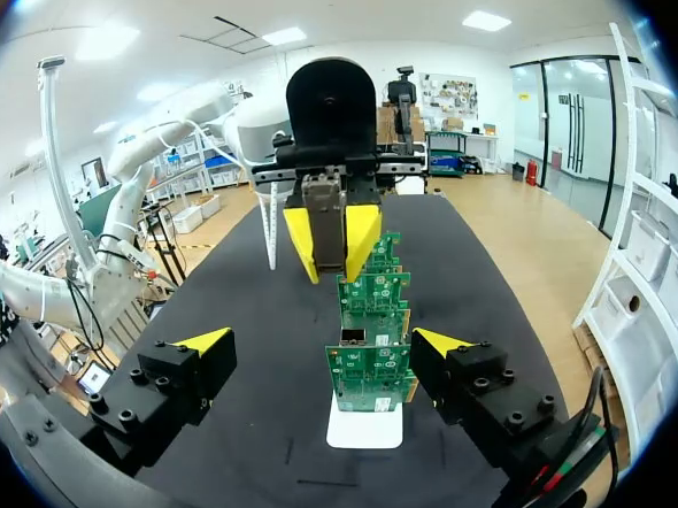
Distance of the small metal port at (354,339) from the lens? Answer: 148 mm
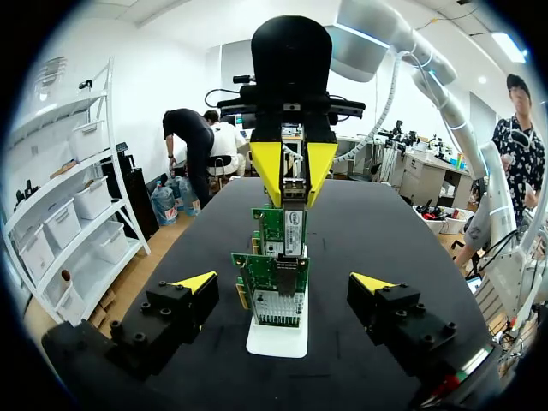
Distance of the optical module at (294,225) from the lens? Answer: 122 mm
